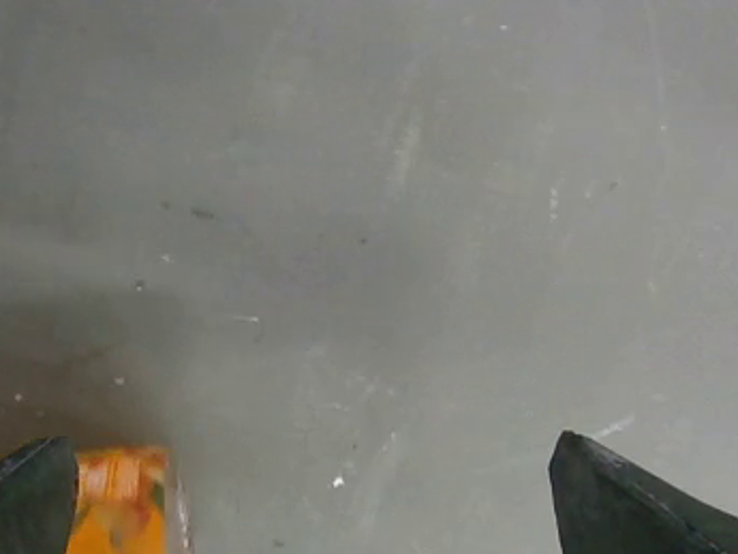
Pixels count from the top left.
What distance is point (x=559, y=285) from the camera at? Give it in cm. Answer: 20.8
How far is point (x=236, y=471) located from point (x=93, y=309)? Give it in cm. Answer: 5.7
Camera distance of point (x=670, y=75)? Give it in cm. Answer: 19.3
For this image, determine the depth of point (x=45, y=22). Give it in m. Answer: 0.159
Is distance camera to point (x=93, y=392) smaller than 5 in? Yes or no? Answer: no
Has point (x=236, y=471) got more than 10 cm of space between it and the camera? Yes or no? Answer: yes
